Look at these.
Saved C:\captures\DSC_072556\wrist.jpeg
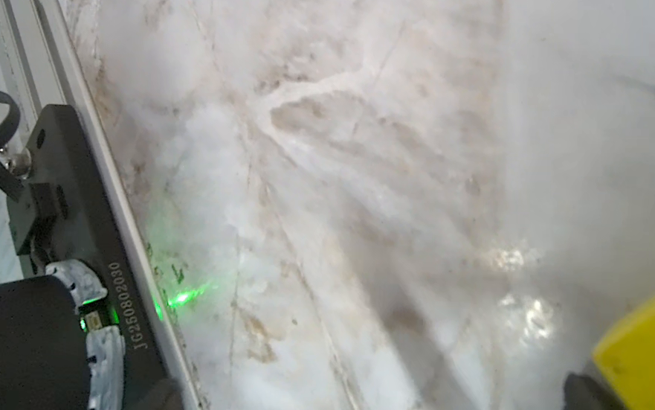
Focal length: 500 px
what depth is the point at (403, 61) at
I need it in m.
By my estimate, the point at (403, 61) is 0.119 metres from the camera.
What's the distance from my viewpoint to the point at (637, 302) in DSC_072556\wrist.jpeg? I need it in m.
Looking through the camera, the point at (637, 302) in DSC_072556\wrist.jpeg is about 0.090 metres away.
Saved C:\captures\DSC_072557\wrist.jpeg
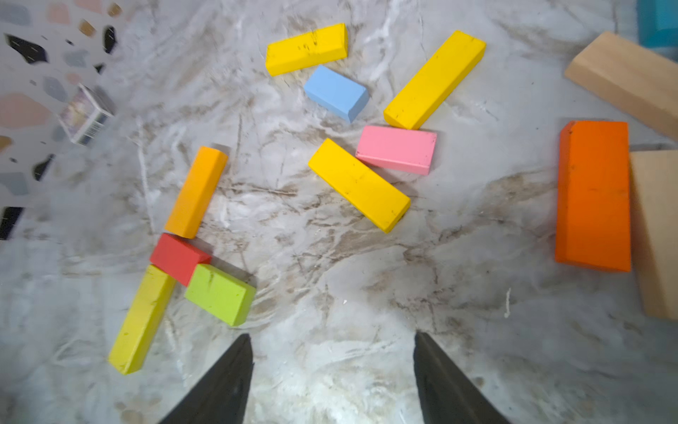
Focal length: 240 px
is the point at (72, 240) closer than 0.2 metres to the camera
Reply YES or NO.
NO
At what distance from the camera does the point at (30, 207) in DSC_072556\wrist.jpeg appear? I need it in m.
The estimated depth of the point at (30, 207) in DSC_072556\wrist.jpeg from the camera is 0.226 metres.
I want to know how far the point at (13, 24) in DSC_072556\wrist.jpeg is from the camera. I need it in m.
By my estimate, the point at (13, 24) in DSC_072556\wrist.jpeg is 0.291 metres from the camera.
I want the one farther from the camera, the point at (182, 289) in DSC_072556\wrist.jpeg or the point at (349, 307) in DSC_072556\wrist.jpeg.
Checking the point at (182, 289) in DSC_072556\wrist.jpeg against the point at (349, 307) in DSC_072556\wrist.jpeg, the farther from the camera turns out to be the point at (182, 289) in DSC_072556\wrist.jpeg.
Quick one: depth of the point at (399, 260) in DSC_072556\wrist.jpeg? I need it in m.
The depth of the point at (399, 260) in DSC_072556\wrist.jpeg is 0.125 metres.
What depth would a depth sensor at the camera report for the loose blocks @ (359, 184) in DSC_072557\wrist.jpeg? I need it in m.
The loose blocks @ (359, 184) in DSC_072557\wrist.jpeg has a depth from the camera of 0.192 metres.
